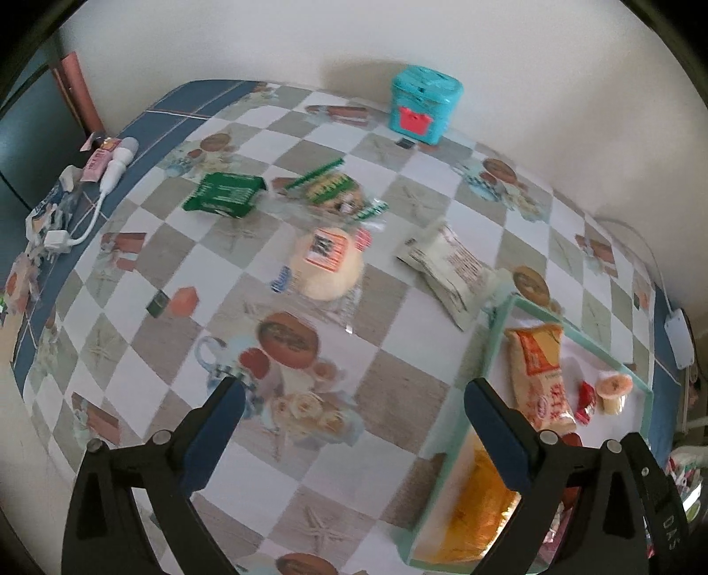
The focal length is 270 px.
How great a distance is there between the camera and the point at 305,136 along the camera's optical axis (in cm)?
30.2

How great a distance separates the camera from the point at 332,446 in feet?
0.594

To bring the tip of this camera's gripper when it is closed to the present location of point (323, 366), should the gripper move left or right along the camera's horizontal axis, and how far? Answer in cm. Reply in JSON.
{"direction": "left", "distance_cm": 2.2}

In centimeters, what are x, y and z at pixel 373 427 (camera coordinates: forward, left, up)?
(18.8, -1.6, -9.2)

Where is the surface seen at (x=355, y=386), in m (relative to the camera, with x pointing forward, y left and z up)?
(0.199, -0.002, -0.063)

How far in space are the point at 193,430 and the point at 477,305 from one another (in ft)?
0.751

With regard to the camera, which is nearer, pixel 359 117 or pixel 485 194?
pixel 485 194

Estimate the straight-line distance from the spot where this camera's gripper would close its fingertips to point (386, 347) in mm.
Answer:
85

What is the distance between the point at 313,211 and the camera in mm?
253

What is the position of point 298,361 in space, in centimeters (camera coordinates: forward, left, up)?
(20.3, 4.2, -4.4)

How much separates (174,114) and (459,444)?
2.094 feet

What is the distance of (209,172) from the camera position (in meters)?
0.272

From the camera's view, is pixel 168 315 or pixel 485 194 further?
pixel 485 194

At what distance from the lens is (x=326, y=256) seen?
186mm

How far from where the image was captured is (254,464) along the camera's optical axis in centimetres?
17.1

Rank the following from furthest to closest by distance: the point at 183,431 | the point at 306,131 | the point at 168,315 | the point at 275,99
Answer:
the point at 275,99
the point at 306,131
the point at 168,315
the point at 183,431

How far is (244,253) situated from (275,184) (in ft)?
0.295

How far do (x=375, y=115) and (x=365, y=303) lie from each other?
0.970 ft

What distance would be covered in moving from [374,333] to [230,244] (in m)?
0.158

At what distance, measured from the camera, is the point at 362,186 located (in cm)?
27.0

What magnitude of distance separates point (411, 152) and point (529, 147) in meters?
0.188

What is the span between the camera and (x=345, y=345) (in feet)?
0.688

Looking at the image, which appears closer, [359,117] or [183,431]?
[183,431]

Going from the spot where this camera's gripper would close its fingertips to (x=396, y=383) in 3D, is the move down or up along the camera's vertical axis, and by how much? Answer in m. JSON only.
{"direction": "down", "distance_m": 0.026}

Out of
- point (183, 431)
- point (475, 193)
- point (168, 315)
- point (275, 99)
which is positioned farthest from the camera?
point (275, 99)

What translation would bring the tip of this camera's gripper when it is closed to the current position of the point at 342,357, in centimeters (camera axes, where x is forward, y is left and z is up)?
(7.6, 0.8, -0.6)

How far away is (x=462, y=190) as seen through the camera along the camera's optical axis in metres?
0.280
